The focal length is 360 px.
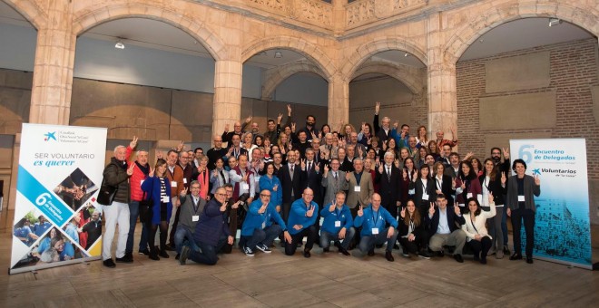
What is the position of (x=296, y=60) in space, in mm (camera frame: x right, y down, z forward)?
(-110, -3240, 12500)

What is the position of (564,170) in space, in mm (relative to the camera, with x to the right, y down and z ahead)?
(4000, 253, 5461)

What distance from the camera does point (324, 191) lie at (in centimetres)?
649

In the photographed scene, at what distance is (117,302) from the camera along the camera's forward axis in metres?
3.52

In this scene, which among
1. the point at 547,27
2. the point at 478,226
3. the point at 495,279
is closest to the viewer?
the point at 495,279

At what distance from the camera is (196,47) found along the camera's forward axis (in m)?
11.2

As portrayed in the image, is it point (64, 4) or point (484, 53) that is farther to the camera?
point (484, 53)

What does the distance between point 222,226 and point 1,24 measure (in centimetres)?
917

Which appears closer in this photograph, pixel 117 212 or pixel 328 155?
pixel 117 212

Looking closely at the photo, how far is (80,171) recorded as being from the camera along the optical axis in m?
4.83

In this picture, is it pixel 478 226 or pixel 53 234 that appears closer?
pixel 53 234

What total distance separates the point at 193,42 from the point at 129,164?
661 centimetres

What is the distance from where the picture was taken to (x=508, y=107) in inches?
427

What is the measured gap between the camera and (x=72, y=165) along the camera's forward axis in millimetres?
4766

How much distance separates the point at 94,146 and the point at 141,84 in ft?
23.2

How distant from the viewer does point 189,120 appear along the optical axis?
11961 mm

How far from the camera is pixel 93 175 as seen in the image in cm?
494

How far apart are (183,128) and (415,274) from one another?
919cm

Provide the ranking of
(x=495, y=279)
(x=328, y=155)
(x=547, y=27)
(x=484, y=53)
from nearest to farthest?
(x=495, y=279), (x=328, y=155), (x=547, y=27), (x=484, y=53)

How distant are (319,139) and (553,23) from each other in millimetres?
6086

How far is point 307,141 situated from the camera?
747cm

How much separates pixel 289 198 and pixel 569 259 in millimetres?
4304

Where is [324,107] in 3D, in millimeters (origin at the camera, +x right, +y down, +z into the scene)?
(1047, -1961, 15203)
